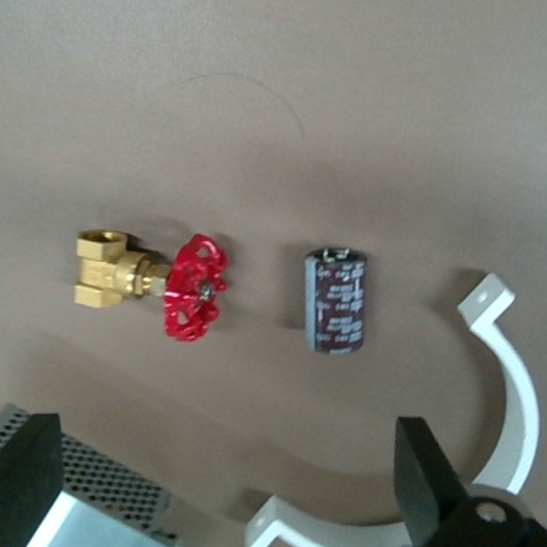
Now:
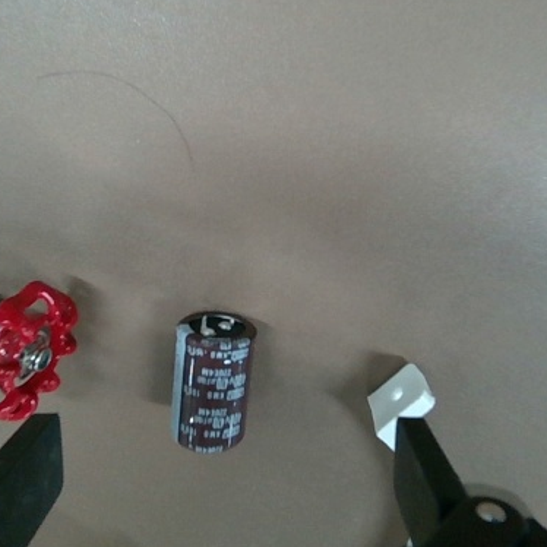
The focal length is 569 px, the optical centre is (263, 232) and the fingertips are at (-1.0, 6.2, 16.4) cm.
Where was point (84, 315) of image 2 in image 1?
[229, 261]
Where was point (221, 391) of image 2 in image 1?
[346, 303]
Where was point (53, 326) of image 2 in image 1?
[214, 266]
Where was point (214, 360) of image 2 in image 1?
[338, 279]
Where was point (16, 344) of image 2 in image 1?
[195, 277]
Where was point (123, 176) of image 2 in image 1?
[251, 151]
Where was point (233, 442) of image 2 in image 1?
[358, 344]
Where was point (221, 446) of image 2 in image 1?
[350, 348]
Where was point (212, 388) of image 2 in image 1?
[339, 301]
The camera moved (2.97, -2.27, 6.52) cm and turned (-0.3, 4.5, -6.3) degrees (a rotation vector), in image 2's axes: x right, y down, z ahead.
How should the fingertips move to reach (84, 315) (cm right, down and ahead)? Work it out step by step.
Match in image 1: (229, 261)
Lens distortion: small
Corrected for the turn = (229, 261) rotated by (0.3, -4.5, 6.3) degrees = (181, 252)
Shift in x = 181 − 84 = 97 px
Pixels from centre = 181 − 263 = -82 px
Depth = (focal length × move right − pixels from centre × move ahead) / shift = (569 × 2.97 − (-82) × 6.52) / 97 = (1689.93 − (-534.64)) / 97 = 2224.57 / 97 = 22.9 cm
Right of the camera = (x − centre x) × depth / focal length = (84 − 263) × 22.9 / 569 = -7.2 cm
Down from the camera = (y − centre y) × depth / focal length = (315 − 232) × 22.9 / 569 = 3.3 cm
From the fingertips = (right, down, depth) − fingertips = (-7.2, 3.3, 22.9) − (-1.0, 6.2, 16.4) = (-6.2, -2.9, 6.5) cm
If I closed now, would that point be between the fingertips? no
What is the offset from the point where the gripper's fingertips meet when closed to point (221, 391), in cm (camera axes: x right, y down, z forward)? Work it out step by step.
Match in image 1: (346, 303)
Lens distortion: small
Corrected for the turn = (346, 303) rotated by (0.3, -4.5, 6.3) degrees = (293, 306)
Shift in y = 306 − 391 = -85 px
Pixels from centre = 306 − 232 = 74 px
Depth = (focal length × move down − pixels from centre × move ahead) / shift = (569 × (-2.27) − 74 × 6.52) / (-85) = (-1291.63 − 482.48) / (-85) = -1774.11 / (-85) = 20.9 cm
Right of the camera = (x − centre x) × depth / focal length = (221 − 263) × 20.9 / 569 = -1.5 cm
Down from the camera = (y − centre y) × depth / focal length = (391 − 232) × 20.9 / 569 = 5.8 cm
From the fingertips = (right, down, depth) − fingertips = (-1.5, 5.8, 20.9) − (-1.0, 6.2, 16.4) = (-0.5, -0.4, 4.5) cm
If I closed now, would that point be between the fingertips? no
